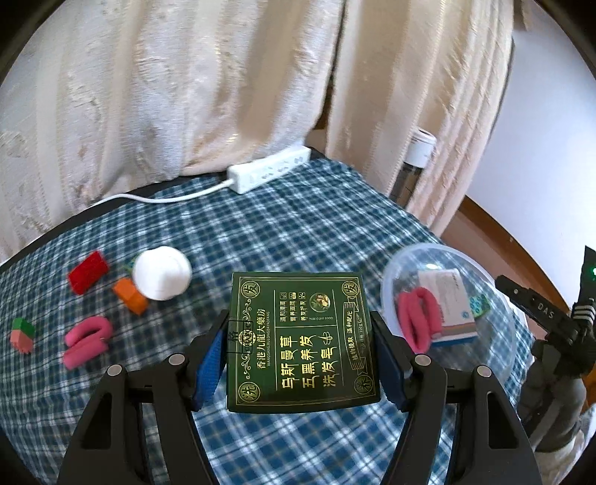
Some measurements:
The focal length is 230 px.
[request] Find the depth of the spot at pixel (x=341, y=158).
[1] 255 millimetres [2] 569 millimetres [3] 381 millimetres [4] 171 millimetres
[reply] [2] 569 millimetres
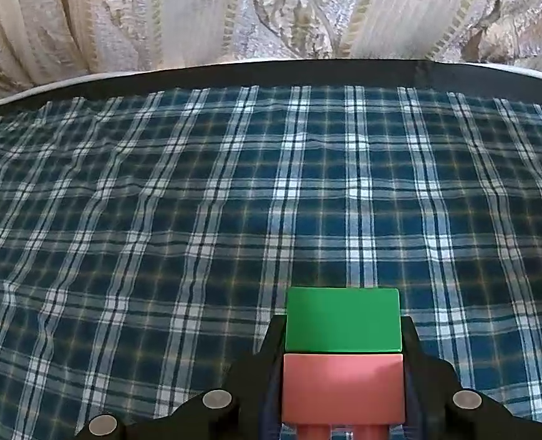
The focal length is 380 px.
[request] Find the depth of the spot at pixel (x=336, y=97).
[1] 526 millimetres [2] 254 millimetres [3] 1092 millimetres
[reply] [2] 254 millimetres
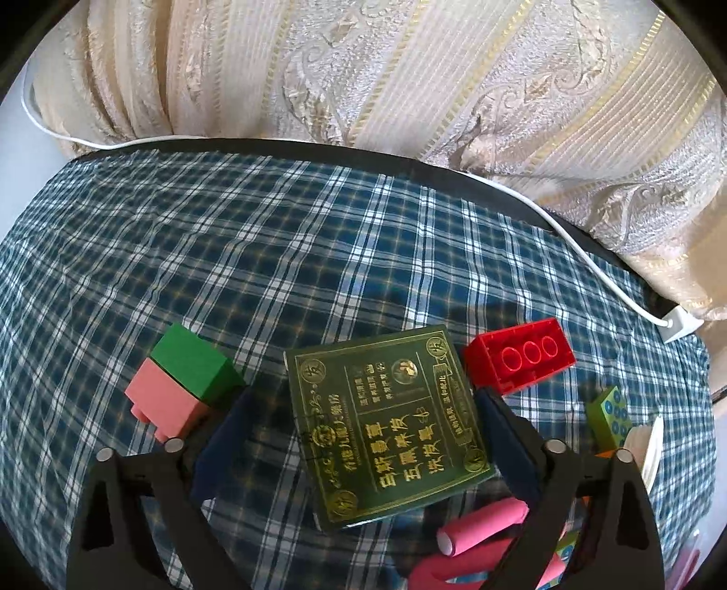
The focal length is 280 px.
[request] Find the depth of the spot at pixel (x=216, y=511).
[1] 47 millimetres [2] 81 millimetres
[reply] [2] 81 millimetres
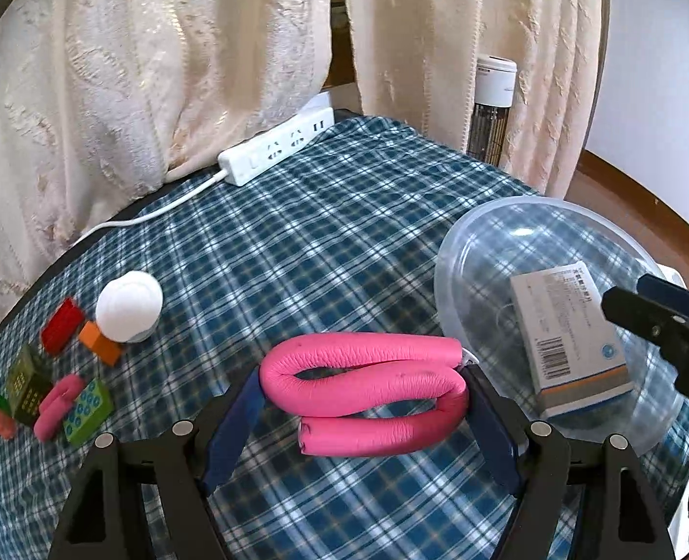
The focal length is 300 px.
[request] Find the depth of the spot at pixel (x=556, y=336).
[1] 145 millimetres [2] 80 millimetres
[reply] [1] 145 millimetres
